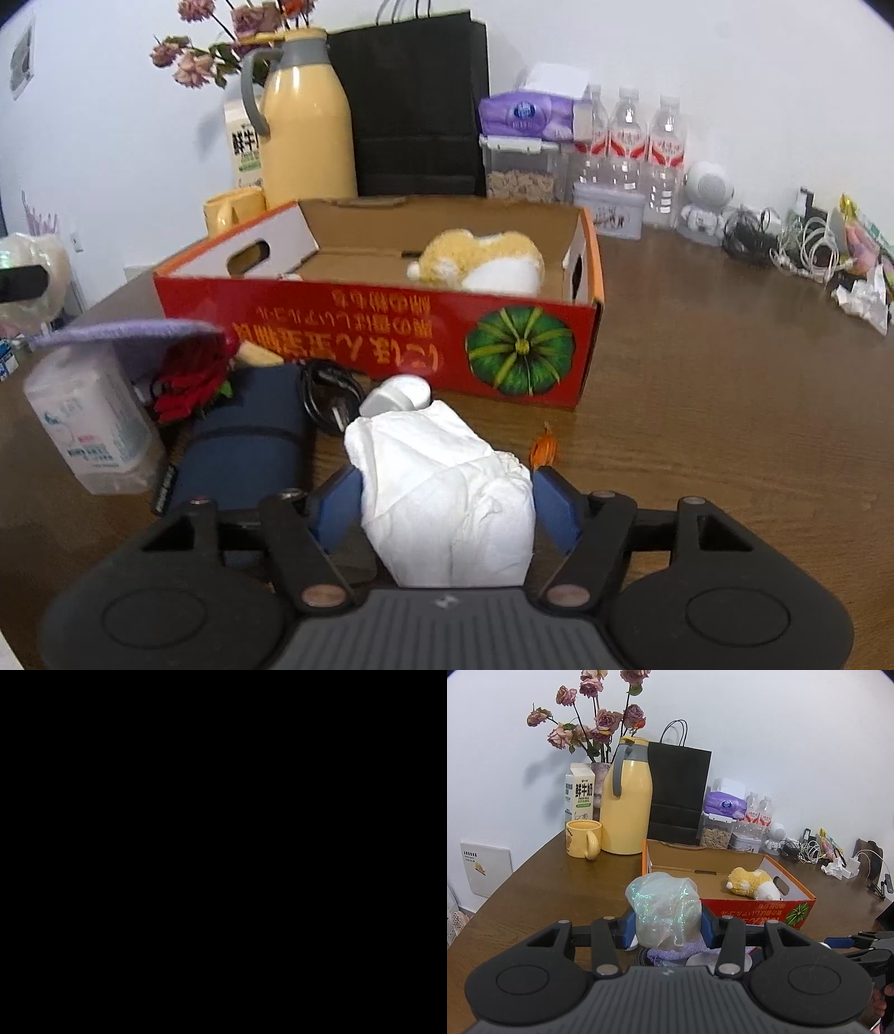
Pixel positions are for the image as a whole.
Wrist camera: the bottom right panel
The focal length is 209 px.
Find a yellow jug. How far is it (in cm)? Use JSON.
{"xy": [626, 802], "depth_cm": 49.7}
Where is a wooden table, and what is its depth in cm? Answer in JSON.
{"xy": [531, 894], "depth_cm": 32.5}
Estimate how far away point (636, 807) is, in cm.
51.4
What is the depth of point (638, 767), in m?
0.487
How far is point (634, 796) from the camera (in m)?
0.499
